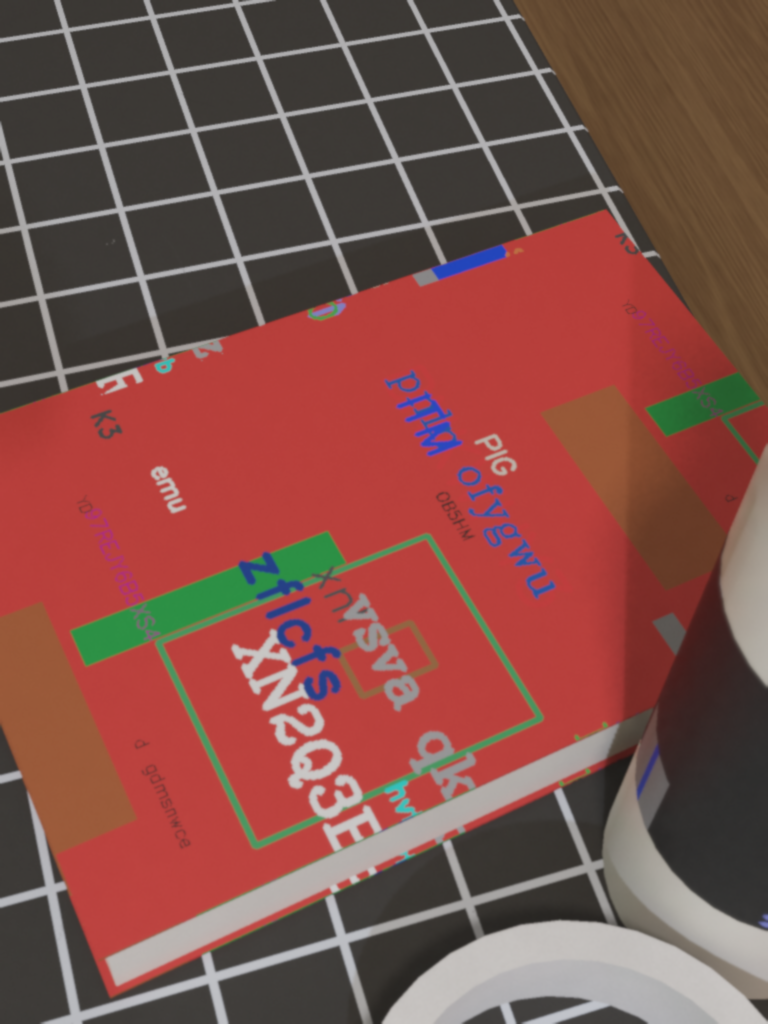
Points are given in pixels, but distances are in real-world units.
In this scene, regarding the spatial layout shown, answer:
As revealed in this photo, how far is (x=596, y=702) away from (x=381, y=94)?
0.239m

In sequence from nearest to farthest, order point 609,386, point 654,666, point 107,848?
point 107,848, point 654,666, point 609,386

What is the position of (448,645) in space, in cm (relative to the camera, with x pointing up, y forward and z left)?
(-3.0, 34.0, -1.5)

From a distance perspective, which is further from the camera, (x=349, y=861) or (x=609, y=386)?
(x=609, y=386)

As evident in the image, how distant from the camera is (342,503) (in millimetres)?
361

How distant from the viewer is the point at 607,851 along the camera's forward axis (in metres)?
0.334

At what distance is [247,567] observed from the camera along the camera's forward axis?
34.9 cm

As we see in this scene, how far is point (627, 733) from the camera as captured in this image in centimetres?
34.5

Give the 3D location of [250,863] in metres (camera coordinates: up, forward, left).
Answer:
(-0.072, 0.308, 0.028)

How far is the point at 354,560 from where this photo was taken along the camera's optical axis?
1.155 ft

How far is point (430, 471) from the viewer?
368 millimetres

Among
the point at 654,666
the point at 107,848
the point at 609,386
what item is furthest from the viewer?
the point at 609,386

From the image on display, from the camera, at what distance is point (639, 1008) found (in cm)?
31.5

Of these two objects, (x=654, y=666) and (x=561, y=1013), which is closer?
(x=561, y=1013)

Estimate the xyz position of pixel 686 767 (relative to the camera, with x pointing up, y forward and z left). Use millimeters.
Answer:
(-46, 272, -55)

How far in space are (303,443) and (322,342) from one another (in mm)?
34

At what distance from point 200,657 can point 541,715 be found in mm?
77

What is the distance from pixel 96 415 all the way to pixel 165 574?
0.167 ft

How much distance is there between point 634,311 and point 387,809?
159mm

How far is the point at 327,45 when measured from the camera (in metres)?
0.498

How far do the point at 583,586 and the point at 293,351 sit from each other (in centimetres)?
9.9

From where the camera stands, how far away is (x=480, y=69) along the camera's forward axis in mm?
495
